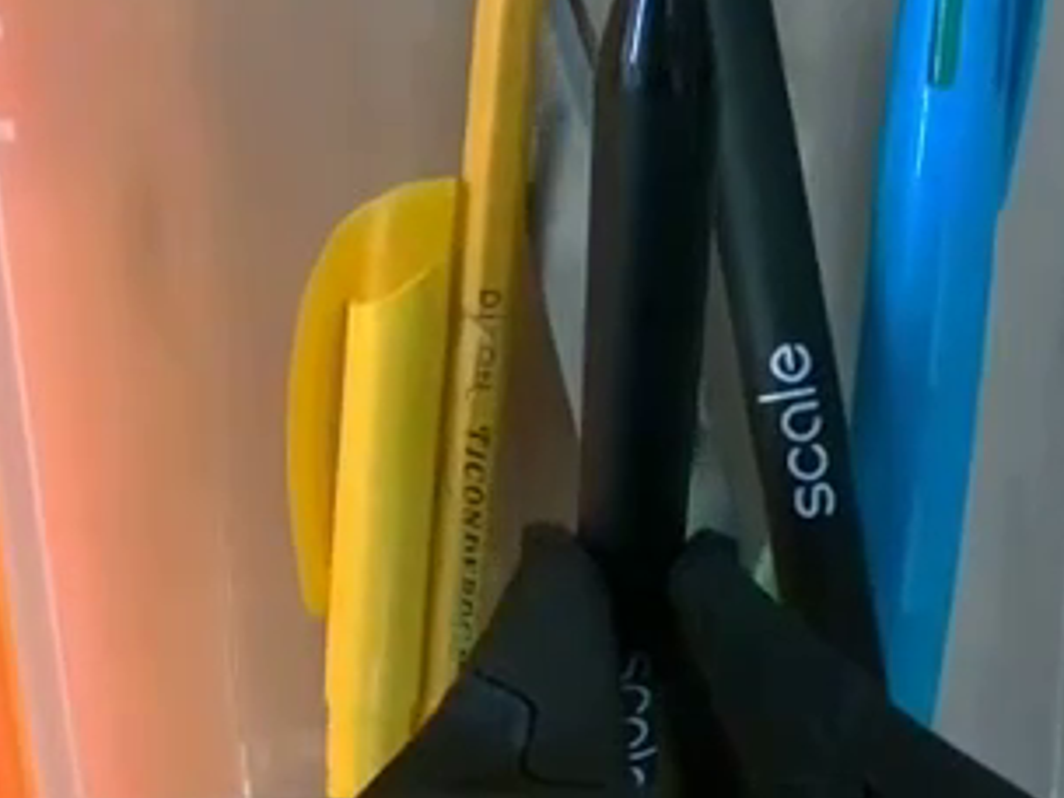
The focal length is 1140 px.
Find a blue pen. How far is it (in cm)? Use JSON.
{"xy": [953, 218], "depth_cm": 12.2}
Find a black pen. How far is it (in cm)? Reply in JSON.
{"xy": [635, 253], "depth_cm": 8.9}
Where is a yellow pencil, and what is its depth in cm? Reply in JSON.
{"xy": [491, 148], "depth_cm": 12.2}
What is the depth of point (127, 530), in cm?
13.2
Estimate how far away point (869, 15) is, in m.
0.127
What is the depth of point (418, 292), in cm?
12.1
